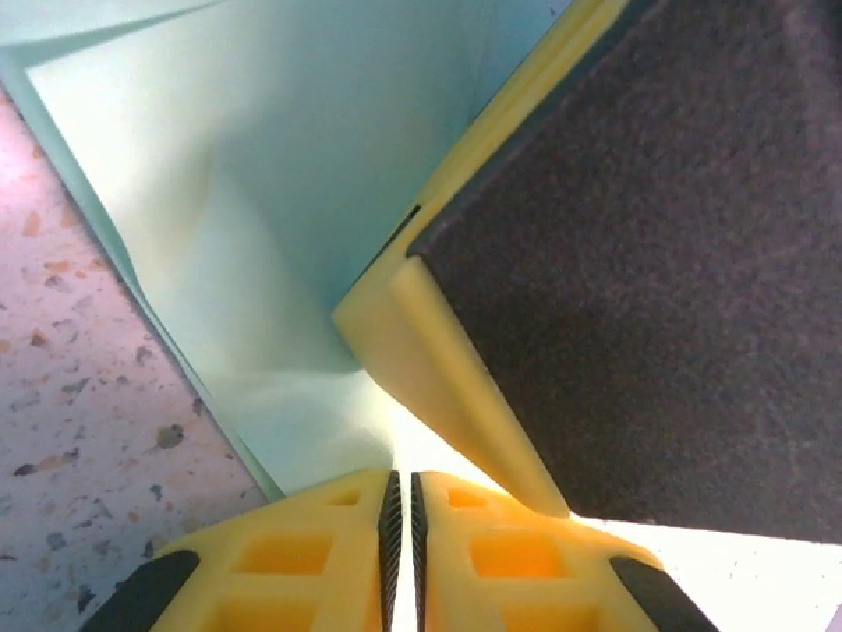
<question>How do I reposition the tool tip sideways and up or down so it's aimed at the paper at (271, 172)? Roughly is fine.</question>
<answer>0.02 m left; 0.05 m up.</answer>
